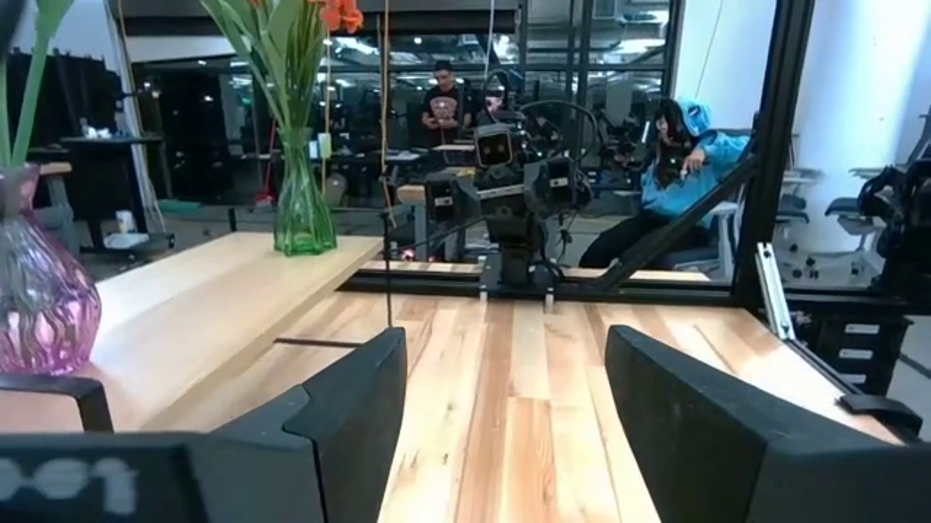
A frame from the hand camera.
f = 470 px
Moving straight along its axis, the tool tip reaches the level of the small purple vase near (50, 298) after 0.120 m.
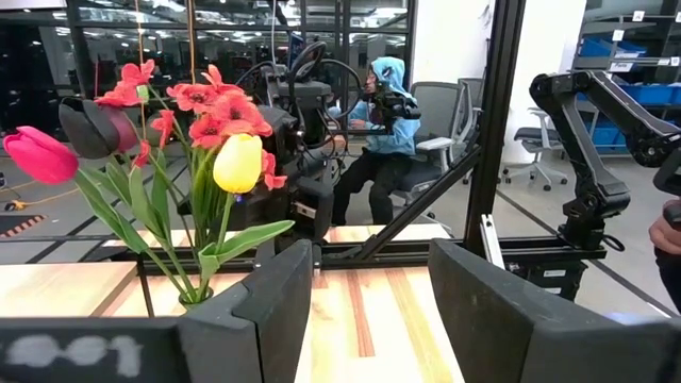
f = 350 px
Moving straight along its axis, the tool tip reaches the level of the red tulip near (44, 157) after 0.150 m.
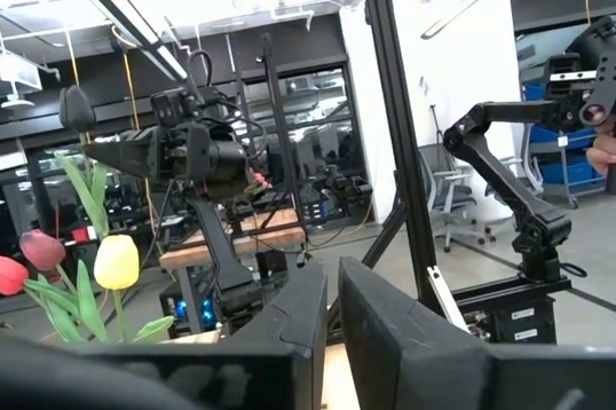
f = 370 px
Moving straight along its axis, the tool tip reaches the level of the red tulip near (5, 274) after 0.233 m.
